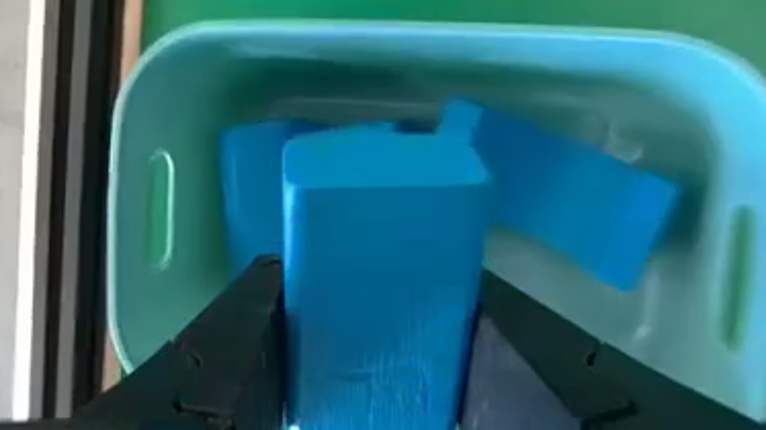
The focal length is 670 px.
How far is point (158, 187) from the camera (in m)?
0.190
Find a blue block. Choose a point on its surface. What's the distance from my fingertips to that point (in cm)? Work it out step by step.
Where the fingertips would meet: at (368, 285), depth ≈ 11.0 cm
Blue block: at (386, 191), depth ≈ 7.7 cm
Ahead = object depth - fingertip depth = 7.7 - 11.0 = -3.3 cm
Right of the fingertips ≈ -0.1 cm
Down from the fingertips ≈ -1.7 cm
Distance = sqrt(ahead^2 + right^2 + down^2) = sqrt((-3.3)^2 + (-0.1)^2 + (-1.7)^2) = 3.7 cm
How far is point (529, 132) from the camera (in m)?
0.173
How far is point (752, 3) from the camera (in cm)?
17.5
